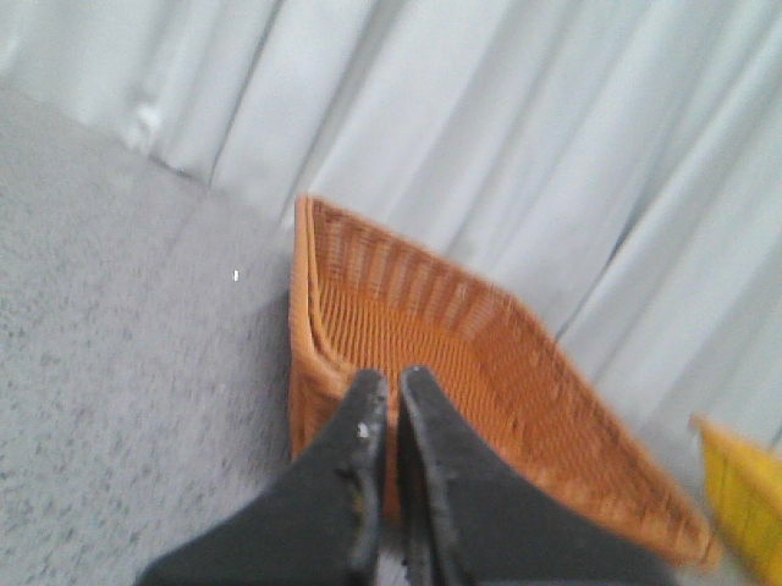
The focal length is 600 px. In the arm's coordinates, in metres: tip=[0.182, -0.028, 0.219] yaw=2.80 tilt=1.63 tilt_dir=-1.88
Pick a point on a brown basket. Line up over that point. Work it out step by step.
Brown basket: at (489, 366)
Where the gripper would land: below the picture
Offset right in the picture ~ 0.163 m
Offset up in the picture ~ 0.373 m
Picture right, in the arm's axes = (cos(yaw), sin(yaw)) = (cos(2.80), sin(2.80)) = (-0.942, 0.335)
Picture up, in the arm's axes = (-sin(yaw), cos(yaw)) = (-0.335, -0.942)
Move = offset right * picture right + offset up * picture up = 0.163 * (-0.942, 0.335) + 0.373 * (-0.335, -0.942) = (-0.279, -0.297) m
Target = tip + move = (0.182, -0.028) + (-0.279, -0.297) = (-0.097, -0.325) m
Distance to move = sqrt((-0.279)**2 + (-0.297)**2) = 0.407 m
Lined up before moving (within 0.02 m)? 0.407 >= 0.02, so no
